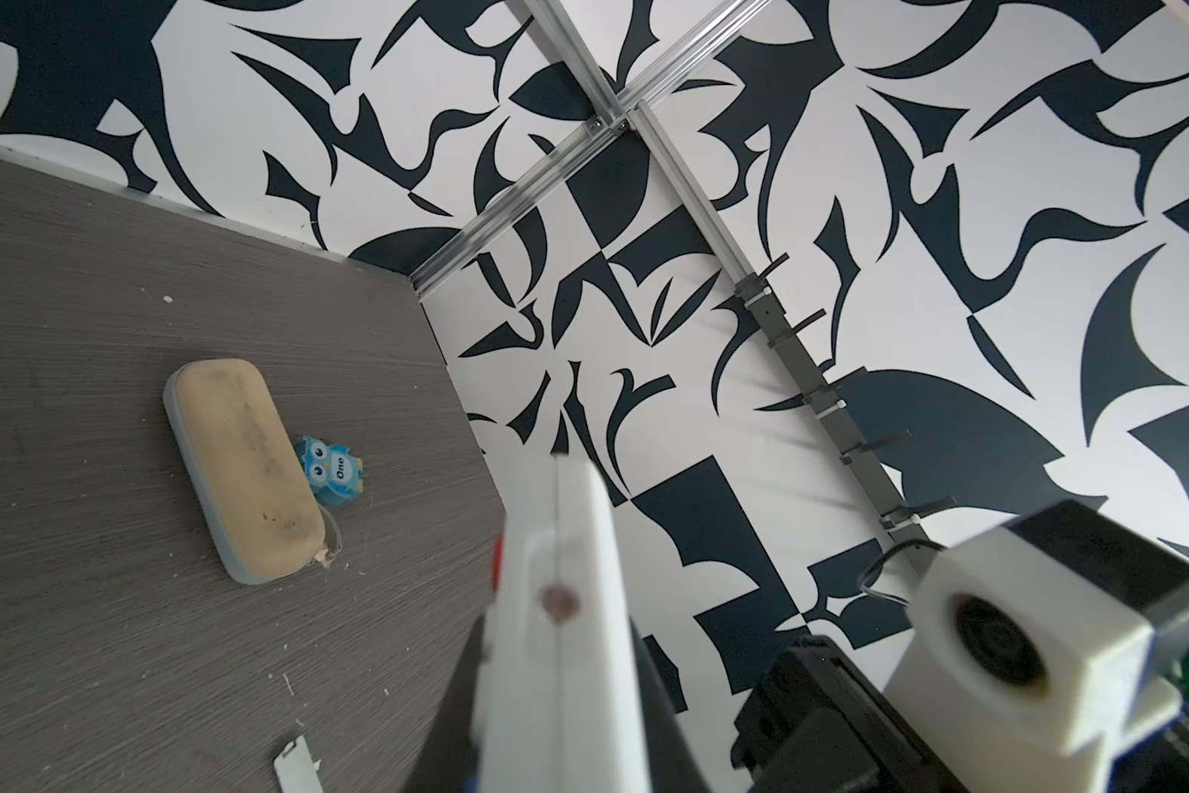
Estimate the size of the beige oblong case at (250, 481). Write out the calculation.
Actual size ≈ 17.5 cm
Edge pixels: (206, 360), (284, 574)
Size in the image = √((284 - 206)² + (574 - 360)²) = 228 px
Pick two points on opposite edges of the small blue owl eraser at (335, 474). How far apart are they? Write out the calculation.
Actual size ≈ 6.1 cm
Edge pixels: (322, 442), (347, 501)
Size in the image = √((347 - 322)² + (501 - 442)²) = 64 px
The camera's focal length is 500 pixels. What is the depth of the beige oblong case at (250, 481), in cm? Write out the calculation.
Distance = focal length · actual size / size in the image = 500 · 17.5 / 228 = 38.4 cm
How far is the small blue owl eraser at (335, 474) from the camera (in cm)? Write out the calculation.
Distance = focal length · actual size / size in the image = 500 · 6.1 / 64 = 47.7 cm
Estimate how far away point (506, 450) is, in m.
0.83
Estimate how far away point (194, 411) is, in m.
0.39
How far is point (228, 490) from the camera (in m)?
0.38
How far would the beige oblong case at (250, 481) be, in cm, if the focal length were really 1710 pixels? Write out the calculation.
Distance = focal length · actual size / size in the image = 1710 · 17.5 / 228 = 131.2 cm
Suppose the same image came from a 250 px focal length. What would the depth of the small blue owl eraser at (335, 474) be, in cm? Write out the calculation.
Distance = focal length · actual size / size in the image = 250 · 6.1 / 64 = 23.8 cm
